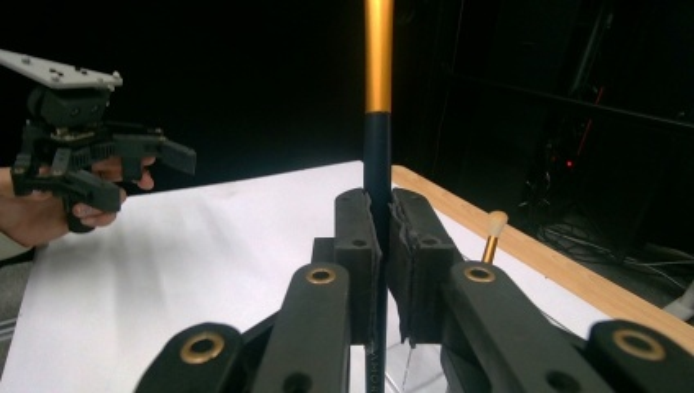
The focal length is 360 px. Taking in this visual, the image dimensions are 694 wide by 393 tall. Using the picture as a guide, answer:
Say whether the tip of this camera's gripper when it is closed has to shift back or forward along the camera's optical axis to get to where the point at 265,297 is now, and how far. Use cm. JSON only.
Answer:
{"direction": "forward", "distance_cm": 24.5}

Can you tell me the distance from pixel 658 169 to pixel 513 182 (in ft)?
1.65

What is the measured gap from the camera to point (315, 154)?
1.35m

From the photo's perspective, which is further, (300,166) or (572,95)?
(572,95)

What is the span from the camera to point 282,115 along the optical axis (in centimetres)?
121.4

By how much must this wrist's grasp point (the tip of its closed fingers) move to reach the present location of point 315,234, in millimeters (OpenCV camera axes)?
(-50, 44, 353)

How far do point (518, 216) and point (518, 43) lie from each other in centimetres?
77.4

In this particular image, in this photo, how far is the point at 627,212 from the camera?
149.6 centimetres

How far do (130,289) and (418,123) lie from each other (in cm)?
132.8

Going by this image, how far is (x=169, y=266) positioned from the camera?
0.39 m

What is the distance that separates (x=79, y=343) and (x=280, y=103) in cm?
99.7

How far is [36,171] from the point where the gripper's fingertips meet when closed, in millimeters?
304

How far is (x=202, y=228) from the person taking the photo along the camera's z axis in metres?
0.46

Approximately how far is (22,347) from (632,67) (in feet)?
7.02

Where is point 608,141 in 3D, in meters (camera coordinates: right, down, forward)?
(1.282, -0.268, 1.730)

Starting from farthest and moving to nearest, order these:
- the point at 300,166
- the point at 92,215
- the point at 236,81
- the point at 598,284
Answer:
the point at 300,166 > the point at 236,81 > the point at 598,284 > the point at 92,215

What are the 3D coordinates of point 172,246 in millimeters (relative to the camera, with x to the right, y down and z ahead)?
(-205, 59, 420)

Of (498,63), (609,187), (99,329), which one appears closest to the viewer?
(99,329)

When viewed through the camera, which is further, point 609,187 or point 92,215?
point 609,187

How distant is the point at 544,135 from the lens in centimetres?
165.7

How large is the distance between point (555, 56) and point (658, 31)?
511 millimetres

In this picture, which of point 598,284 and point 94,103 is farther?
point 598,284

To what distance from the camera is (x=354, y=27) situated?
124.9 cm

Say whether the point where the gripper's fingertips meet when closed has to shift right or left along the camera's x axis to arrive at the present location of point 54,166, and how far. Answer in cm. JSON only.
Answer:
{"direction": "left", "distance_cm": 23.6}

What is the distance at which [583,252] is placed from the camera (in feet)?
5.59

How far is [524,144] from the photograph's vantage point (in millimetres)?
1508

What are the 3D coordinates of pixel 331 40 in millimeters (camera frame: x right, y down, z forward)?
(-51, -535, 1217)
